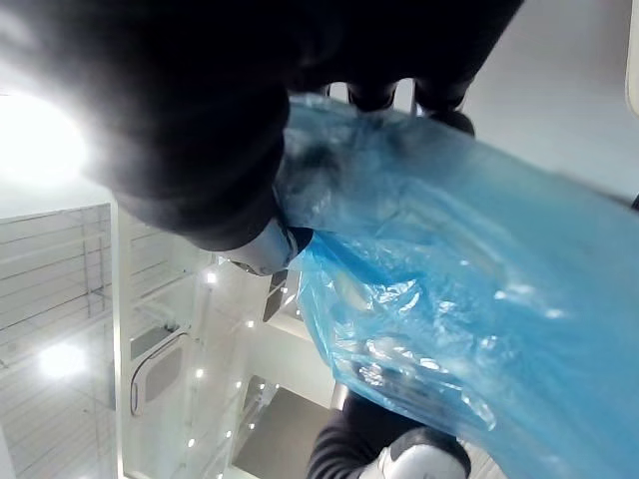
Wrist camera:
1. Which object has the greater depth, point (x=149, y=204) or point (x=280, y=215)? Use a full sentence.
Of the two, point (x=149, y=204) and point (x=280, y=215), the farther is point (x=280, y=215).
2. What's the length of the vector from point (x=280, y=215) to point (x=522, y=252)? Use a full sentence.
The segment joining point (x=280, y=215) and point (x=522, y=252) has a length of 7.6 cm.
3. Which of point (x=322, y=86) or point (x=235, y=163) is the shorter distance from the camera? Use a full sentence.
Weighing point (x=322, y=86) against point (x=235, y=163) for camera distance, the nearer is point (x=235, y=163).
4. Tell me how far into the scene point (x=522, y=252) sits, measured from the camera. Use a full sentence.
Point (x=522, y=252) has a depth from the camera of 9.5 cm.
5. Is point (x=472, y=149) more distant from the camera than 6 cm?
yes
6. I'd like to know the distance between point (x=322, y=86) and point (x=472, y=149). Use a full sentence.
distance from point (x=322, y=86) to point (x=472, y=149) is roughly 5.1 cm
